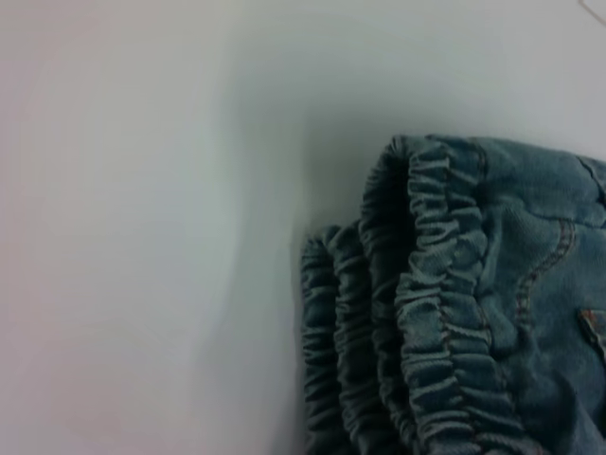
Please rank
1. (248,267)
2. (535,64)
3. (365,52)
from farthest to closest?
(535,64) > (365,52) > (248,267)

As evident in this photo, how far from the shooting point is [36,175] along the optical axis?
0.539ft

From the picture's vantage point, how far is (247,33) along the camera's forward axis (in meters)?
0.217

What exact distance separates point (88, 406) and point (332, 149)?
12.8cm

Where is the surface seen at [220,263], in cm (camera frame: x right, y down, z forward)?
(-2.5, 1.1, 19.0)

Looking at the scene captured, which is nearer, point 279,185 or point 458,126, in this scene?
point 279,185

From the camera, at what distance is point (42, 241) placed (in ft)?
0.529

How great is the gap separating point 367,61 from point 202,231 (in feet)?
0.375

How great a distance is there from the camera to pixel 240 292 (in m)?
0.192

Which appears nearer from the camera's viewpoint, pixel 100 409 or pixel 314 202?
pixel 100 409

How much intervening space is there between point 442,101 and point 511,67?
0.067 metres

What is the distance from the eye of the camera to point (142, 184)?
0.181 metres

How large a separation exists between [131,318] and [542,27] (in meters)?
0.294

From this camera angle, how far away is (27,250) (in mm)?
159

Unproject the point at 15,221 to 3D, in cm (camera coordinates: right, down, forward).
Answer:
(-7.7, -0.3, 15.9)

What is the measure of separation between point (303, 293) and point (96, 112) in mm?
90

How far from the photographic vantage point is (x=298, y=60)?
229 mm

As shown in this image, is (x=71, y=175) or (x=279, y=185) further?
(x=279, y=185)

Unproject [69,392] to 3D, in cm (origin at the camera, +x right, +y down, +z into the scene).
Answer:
(-6.1, 4.4, 15.7)

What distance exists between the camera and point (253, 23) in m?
0.220

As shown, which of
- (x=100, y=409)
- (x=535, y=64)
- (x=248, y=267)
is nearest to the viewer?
(x=100, y=409)

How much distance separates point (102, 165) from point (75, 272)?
0.034 m

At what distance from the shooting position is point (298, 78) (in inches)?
8.92
